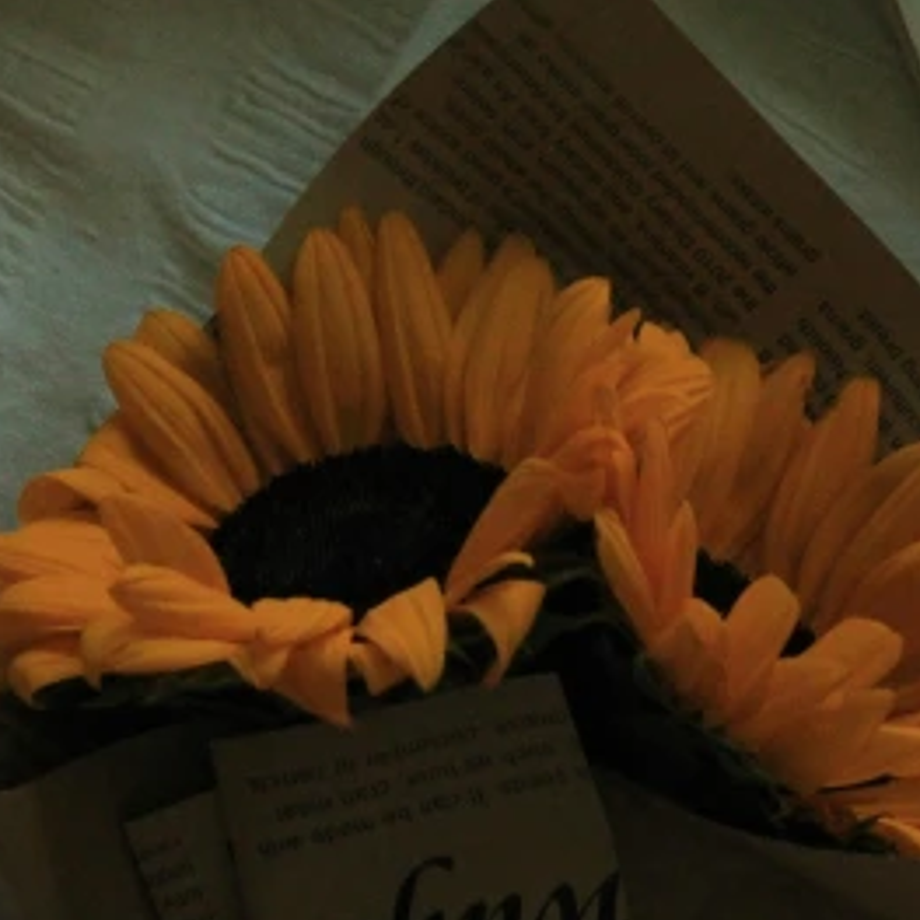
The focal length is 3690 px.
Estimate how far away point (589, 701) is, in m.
0.57
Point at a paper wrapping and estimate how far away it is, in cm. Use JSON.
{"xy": [729, 914], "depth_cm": 58.5}
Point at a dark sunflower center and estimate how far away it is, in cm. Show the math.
Position in the image: (355, 526)
Endpoints: (222, 561), (501, 484)
Span in pixels = sqrt((501 - 222)^2 + (561 - 484)^2) = 289 px
Physical span ≈ 4.3 cm
Depth = focal length * physical span / span in pixels = 3690 * 4.3 / 289 = 54.9 cm
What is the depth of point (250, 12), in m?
0.63
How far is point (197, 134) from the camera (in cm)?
62.3
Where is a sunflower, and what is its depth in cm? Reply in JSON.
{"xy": [327, 473], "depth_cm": 55.9}
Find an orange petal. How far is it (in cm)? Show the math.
Position in the image: (411, 337)
Endpoints: (400, 218), (425, 449)
Span in pixels = sqrt((425 - 400)^2 + (449 - 218)^2) = 232 px
Physical span ≈ 3.6 cm
Depth = focal length * physical span / span in pixels = 3690 * 3.6 / 232 = 57.3 cm
